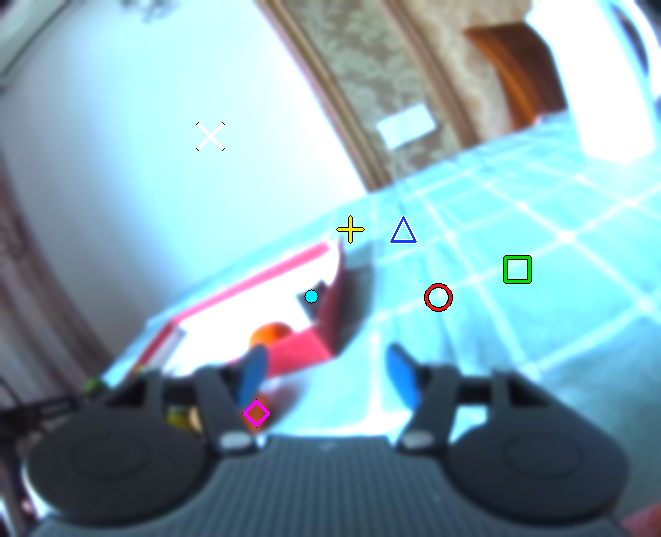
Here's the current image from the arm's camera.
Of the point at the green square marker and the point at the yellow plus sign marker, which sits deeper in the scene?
point at the yellow plus sign marker

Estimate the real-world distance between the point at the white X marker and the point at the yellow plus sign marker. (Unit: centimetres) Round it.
63

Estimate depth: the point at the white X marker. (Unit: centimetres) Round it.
85

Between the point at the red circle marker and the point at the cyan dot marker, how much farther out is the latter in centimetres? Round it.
5

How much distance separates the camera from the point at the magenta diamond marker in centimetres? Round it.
19

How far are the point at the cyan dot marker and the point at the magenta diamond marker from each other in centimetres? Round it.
12

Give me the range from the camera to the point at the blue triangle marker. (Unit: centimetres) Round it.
39

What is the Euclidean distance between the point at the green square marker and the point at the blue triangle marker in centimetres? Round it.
20

